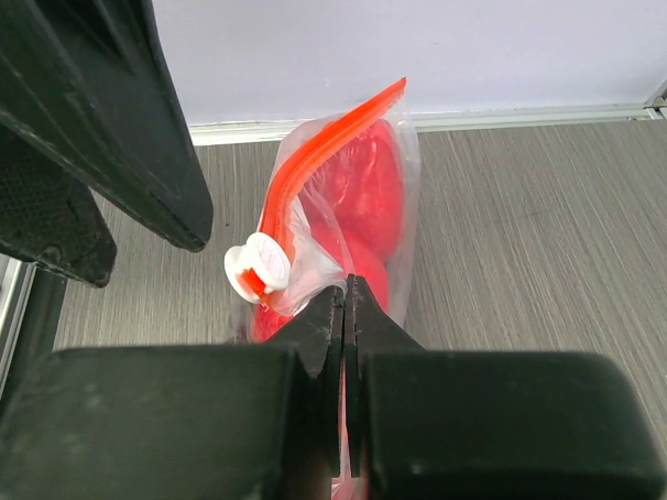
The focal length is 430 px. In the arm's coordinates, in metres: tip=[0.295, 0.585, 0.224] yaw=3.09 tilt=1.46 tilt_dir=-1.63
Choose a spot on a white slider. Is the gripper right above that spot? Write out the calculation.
White slider: at (259, 267)
Going straight down, the gripper lands at: (327, 409)
Offset right in the picture ~ -0.029 m
Offset up in the picture ~ 0.002 m
Picture right, in the arm's axes = (cos(yaw), sin(yaw)) = (cos(3.09), sin(3.09)) = (-0.999, 0.052)
Picture up, in the arm's axes = (-sin(yaw), cos(yaw)) = (-0.052, -0.999)
Move = offset right * picture right + offset up * picture up = -0.029 * (-0.999, 0.052) + 0.002 * (-0.052, -0.999) = (0.029, -0.004) m
New position = tip + move = (0.295, 0.585) + (0.029, -0.004) = (0.324, 0.581) m
Length of the move = sqrt(0.029**2 + (-0.004)**2) = 0.029 m
Lined up (within 0.02 m)? 0.029 >= 0.02, so no
